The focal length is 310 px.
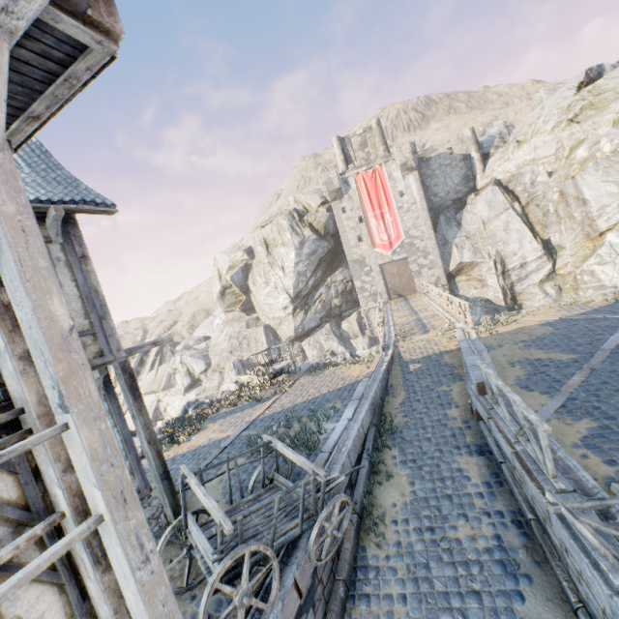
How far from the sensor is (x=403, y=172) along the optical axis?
3086cm

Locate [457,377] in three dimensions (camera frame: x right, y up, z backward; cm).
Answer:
(557, -256, -1160)

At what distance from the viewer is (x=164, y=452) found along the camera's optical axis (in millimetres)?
11289

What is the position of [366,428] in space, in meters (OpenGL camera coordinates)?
(1.68, -3.54, -9.17)

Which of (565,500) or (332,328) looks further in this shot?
(332,328)

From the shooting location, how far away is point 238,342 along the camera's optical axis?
3816 centimetres

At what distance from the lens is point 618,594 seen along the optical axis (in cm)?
344

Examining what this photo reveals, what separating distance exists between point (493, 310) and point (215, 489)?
93.5 feet

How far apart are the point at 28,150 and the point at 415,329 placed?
16.9 m

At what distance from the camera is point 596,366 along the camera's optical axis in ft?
27.1

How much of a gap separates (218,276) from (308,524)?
40.5 meters

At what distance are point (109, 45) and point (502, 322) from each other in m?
15.5

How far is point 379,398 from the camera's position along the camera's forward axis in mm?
11102

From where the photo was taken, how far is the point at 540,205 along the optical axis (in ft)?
90.3

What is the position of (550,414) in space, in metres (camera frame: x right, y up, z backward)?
(5.35, -2.33, -6.86)

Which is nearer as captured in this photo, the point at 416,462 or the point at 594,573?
the point at 594,573

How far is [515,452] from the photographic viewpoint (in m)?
6.07

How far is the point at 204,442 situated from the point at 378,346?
8884mm

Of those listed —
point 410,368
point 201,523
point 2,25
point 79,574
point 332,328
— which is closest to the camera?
point 2,25

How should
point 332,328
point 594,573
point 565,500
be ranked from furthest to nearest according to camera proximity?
point 332,328, point 565,500, point 594,573

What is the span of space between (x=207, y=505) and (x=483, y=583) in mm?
5262

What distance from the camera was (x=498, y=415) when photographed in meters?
7.18

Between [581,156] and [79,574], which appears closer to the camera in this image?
[79,574]
